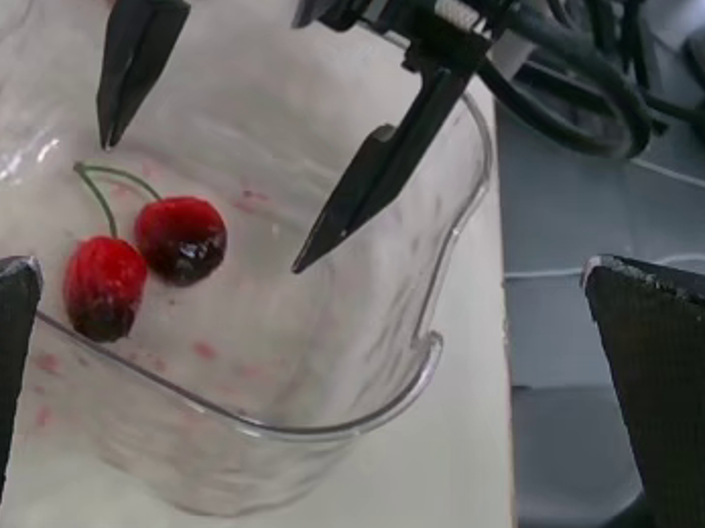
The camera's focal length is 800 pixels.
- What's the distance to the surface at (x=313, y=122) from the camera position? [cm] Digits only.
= 32
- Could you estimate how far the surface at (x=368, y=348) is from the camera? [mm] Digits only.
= 263
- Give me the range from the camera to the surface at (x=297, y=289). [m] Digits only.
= 0.26
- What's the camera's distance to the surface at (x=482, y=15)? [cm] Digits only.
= 17
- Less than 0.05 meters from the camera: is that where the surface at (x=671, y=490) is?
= nope
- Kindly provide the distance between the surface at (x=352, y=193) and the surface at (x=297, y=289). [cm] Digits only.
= 4
